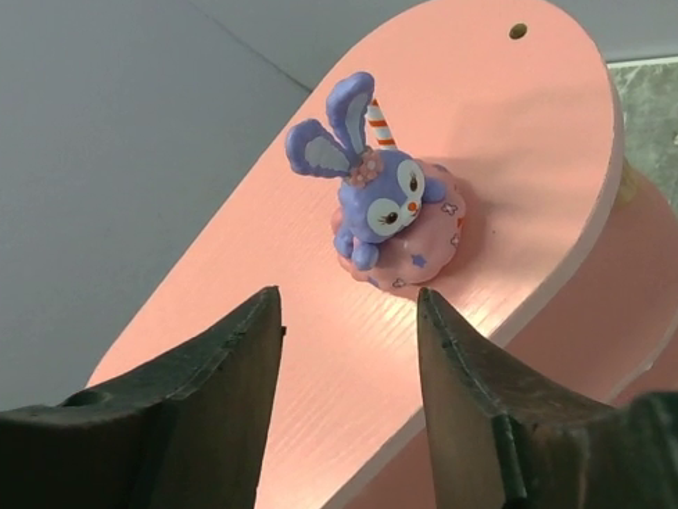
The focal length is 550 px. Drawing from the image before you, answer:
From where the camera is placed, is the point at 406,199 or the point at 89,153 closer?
the point at 406,199

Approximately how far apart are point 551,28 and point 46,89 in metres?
0.573

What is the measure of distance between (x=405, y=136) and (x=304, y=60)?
0.593 meters

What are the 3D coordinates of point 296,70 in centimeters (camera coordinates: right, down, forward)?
(-6.6, -28.3, 83.0)

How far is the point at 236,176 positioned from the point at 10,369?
1.201ft

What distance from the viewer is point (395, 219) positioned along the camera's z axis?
0.190m

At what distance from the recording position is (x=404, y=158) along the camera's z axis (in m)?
0.190

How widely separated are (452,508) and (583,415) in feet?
0.115

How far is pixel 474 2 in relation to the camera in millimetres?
252

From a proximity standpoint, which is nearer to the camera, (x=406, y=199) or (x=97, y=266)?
(x=406, y=199)

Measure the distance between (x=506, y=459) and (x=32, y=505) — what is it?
0.147 ft

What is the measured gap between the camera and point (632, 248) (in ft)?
1.085

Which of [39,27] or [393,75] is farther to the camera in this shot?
[39,27]

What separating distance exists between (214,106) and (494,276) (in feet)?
2.083

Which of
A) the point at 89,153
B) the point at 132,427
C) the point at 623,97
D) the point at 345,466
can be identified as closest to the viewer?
the point at 132,427

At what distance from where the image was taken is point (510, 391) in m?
0.078

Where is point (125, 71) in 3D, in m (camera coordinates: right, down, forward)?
(-0.260, -0.224, 0.668)

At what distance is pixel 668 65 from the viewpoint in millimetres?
545

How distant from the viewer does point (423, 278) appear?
8.29 inches

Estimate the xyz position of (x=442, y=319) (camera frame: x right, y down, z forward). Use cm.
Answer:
(2.2, 1.4, 11.5)

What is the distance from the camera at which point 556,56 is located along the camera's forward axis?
0.215m

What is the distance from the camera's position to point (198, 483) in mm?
84

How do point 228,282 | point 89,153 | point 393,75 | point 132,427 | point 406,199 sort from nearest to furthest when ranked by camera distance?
1. point 132,427
2. point 406,199
3. point 393,75
4. point 228,282
5. point 89,153
